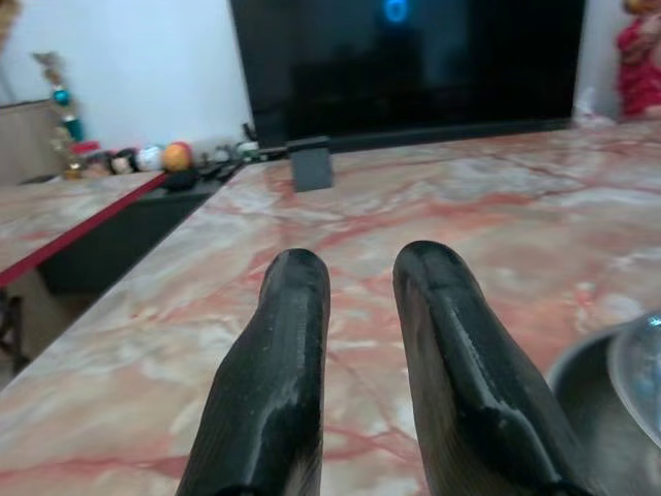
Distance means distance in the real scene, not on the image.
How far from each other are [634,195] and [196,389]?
51.6 centimetres

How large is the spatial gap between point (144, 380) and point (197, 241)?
0.257 meters

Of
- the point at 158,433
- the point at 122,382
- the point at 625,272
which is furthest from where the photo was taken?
the point at 625,272

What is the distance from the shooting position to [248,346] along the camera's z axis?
2.66 inches

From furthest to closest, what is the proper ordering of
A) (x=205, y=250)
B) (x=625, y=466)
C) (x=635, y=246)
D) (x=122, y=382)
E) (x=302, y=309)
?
(x=205, y=250), (x=635, y=246), (x=122, y=382), (x=625, y=466), (x=302, y=309)

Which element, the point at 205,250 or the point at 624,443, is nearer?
the point at 624,443

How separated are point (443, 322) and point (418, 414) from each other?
27 mm

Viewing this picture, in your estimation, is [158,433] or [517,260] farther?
[517,260]

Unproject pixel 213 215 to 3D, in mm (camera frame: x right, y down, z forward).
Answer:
(-182, -49, 627)

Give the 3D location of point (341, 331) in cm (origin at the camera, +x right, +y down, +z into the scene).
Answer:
(0.6, 6.5, 32.8)

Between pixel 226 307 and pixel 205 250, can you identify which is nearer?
pixel 226 307

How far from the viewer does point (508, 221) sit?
0.465 metres

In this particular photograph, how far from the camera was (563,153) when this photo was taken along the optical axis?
671 mm

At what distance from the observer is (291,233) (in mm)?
521

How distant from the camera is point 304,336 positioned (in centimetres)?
6.8

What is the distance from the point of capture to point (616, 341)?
0.218 metres

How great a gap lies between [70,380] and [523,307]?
35.5cm

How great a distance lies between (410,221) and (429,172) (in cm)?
20.6

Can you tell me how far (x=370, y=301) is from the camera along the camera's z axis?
1.184 ft

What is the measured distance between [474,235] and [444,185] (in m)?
0.172

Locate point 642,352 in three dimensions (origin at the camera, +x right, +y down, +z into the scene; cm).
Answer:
(15.6, 5.3, 20.8)

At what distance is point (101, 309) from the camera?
407 millimetres

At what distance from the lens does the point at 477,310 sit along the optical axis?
2.86 inches
